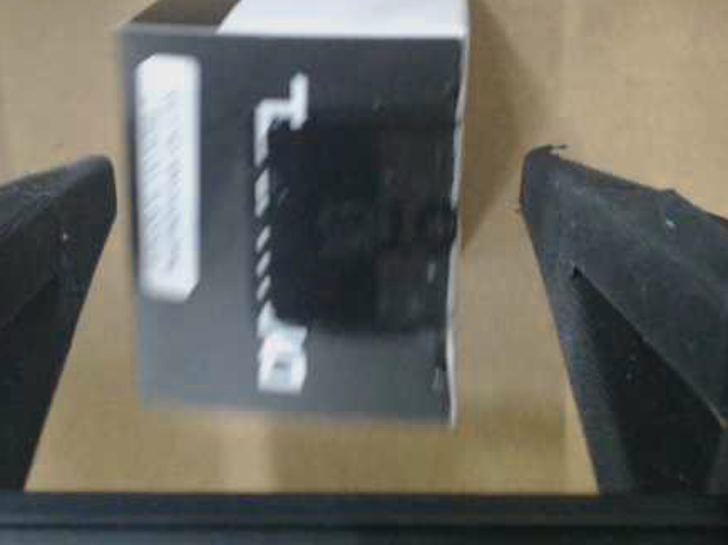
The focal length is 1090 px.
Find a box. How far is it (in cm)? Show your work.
Location: (293, 92)
Endpoints: (132, 188), (457, 195)
Span in the image = sqrt((457 - 132)**2 + (195 - 188)**2) = 325 px
Physical span ~ 4.5 cm
Distance = focal length * physical span / span in the image = 1090 * 4.5 / 325 = 15.1 cm
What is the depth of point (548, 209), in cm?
14.7
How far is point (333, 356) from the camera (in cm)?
15.4
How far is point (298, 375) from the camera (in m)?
0.16
